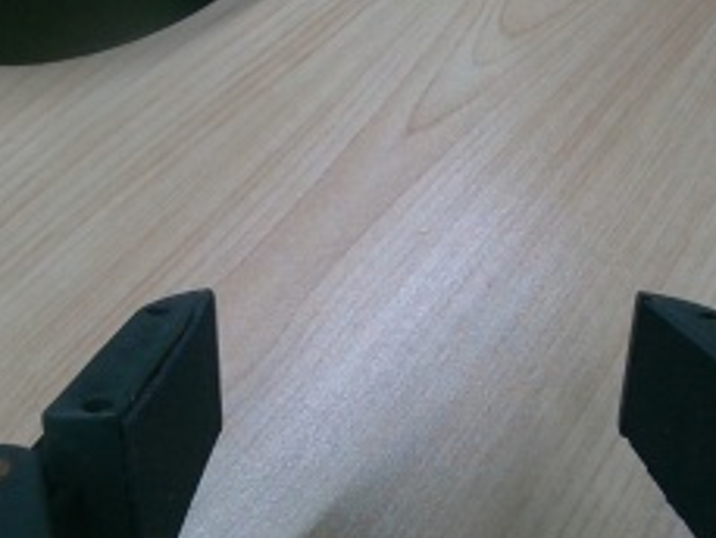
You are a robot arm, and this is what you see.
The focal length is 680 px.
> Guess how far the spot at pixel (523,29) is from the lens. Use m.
about 0.196 m
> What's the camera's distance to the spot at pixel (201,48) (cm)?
about 21.3 cm
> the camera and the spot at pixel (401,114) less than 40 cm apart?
yes
